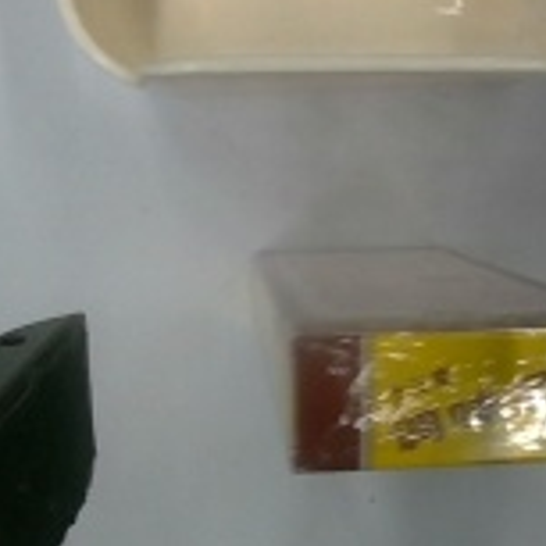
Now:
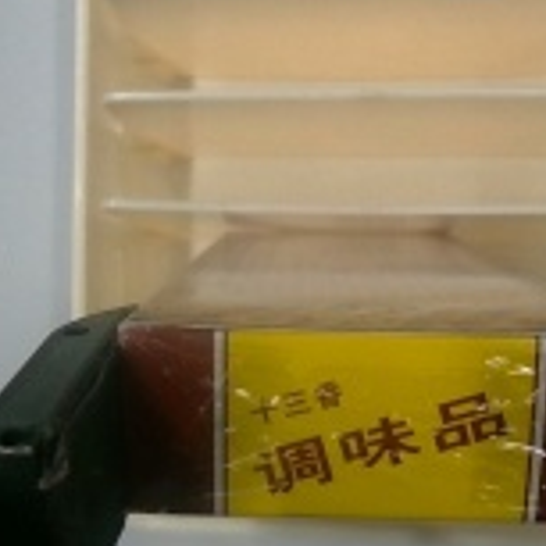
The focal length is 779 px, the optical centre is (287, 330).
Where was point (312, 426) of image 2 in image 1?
moved
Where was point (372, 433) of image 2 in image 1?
moved
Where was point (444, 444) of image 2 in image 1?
moved
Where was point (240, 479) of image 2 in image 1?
moved
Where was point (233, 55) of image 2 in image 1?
out of view
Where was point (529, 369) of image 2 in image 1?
moved
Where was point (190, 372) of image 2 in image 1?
moved
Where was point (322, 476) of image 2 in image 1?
moved
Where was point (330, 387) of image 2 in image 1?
moved
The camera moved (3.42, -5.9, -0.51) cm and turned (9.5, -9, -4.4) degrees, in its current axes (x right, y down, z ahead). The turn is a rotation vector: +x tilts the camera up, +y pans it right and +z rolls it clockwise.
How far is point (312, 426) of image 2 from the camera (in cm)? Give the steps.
Same point in image 1: it moved, so can't triangulate
Depth ≈ 8.6 cm
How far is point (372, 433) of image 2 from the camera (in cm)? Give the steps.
Same point in image 1: it moved, so can't triangulate
Depth ≈ 8.5 cm
